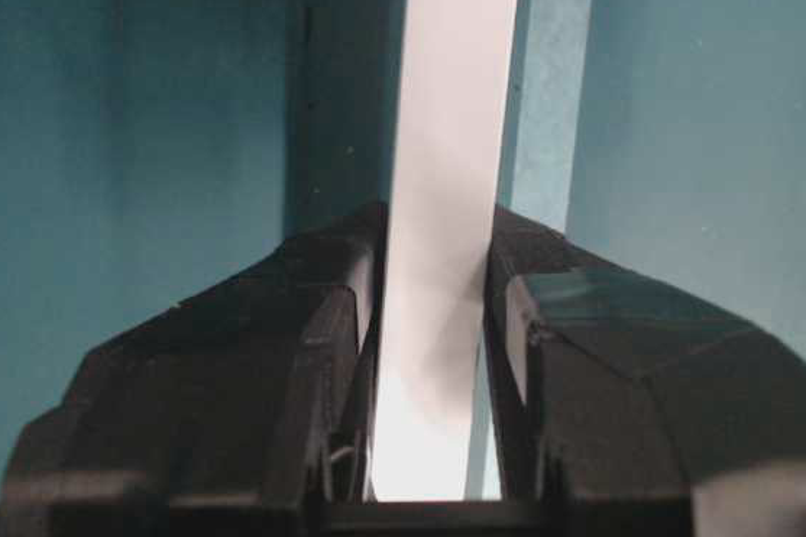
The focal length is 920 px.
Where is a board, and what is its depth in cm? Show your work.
Position in the image: (462, 61)
Edge pixels: (394, 166), (497, 175)
Span in pixels = sqrt((497 - 394)^2 + (175 - 166)^2) = 103 px
Physical span ≈ 1.4 cm
Distance from the camera = focal length * physical span / span in pixels = 920 * 1.4 / 103 = 12.5 cm
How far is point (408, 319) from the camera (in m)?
0.13
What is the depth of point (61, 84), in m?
0.16
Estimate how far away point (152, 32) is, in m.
0.16
